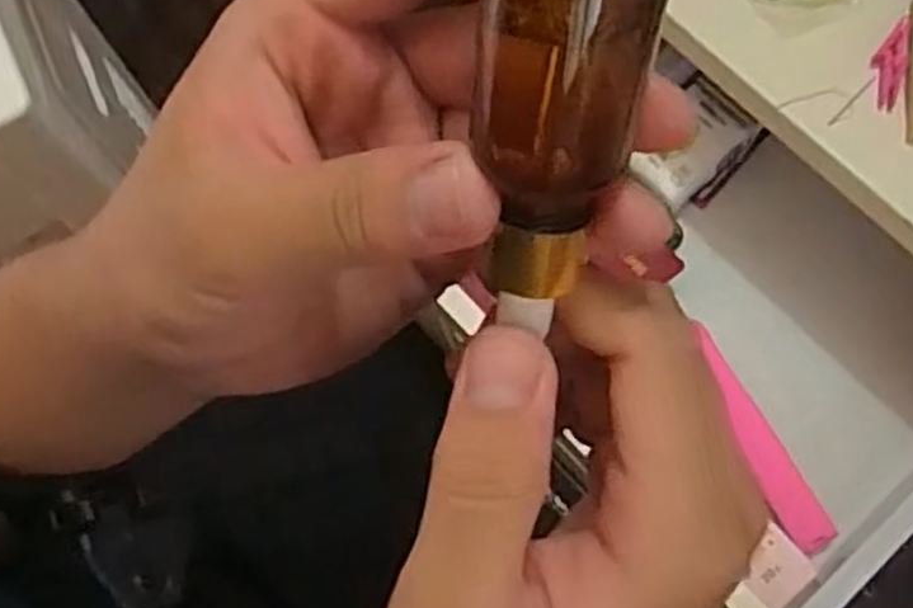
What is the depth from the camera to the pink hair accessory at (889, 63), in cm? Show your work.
Opposite edges: (901, 17), (893, 109)
Physical size across the view ≈ 5.0 cm
Apparent size = √((901 − 893)² + (109 − 17)²) = 92 px
Focal length ≈ 940 px
Depth = focal length × physical size / apparent size = 940 × 5.0 / 92 = 51.1 cm
